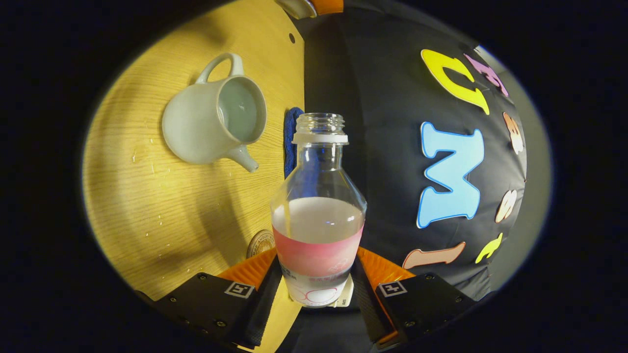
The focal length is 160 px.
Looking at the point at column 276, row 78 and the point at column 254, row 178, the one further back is the point at column 276, row 78.
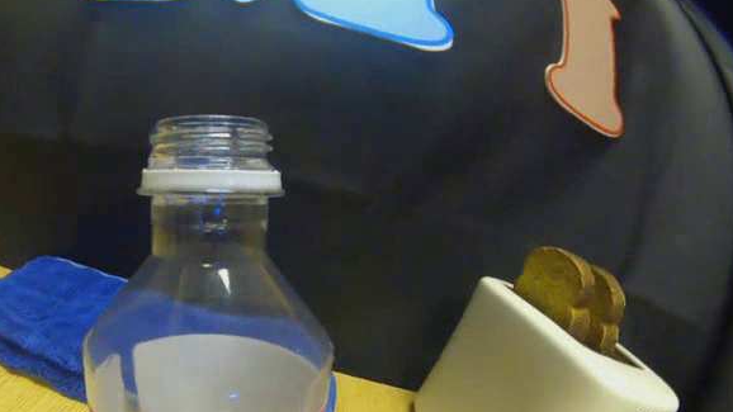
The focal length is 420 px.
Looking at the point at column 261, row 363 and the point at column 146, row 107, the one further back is the point at column 146, row 107.
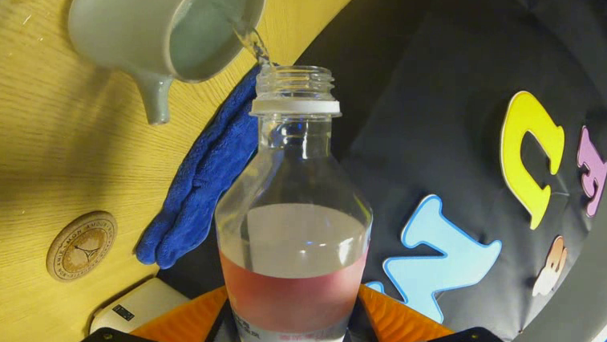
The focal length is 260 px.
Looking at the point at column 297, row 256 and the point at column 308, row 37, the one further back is the point at column 308, row 37.
